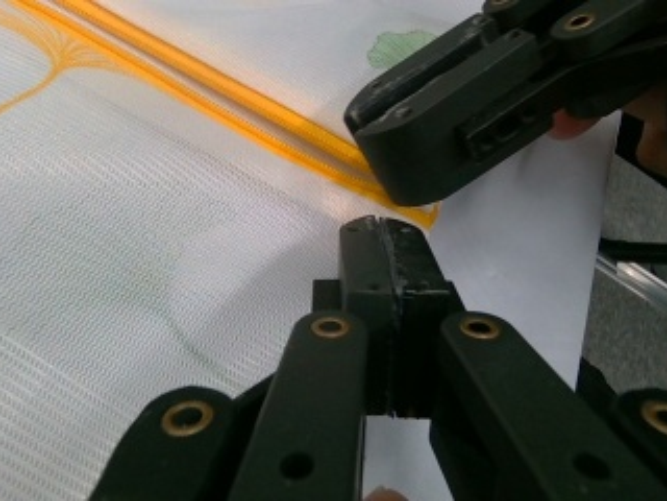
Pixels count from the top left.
depth at the zipper @ 234,99 = 0.126 m
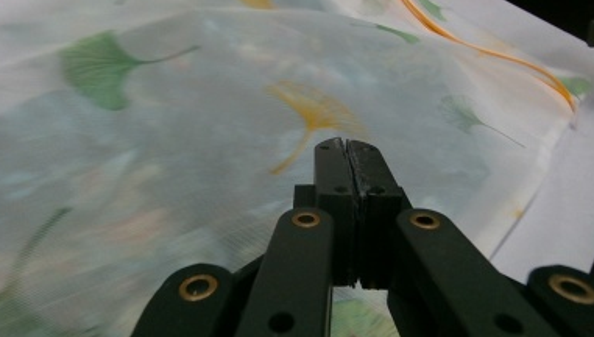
depth at the zip @ 480,49 = 0.344 m
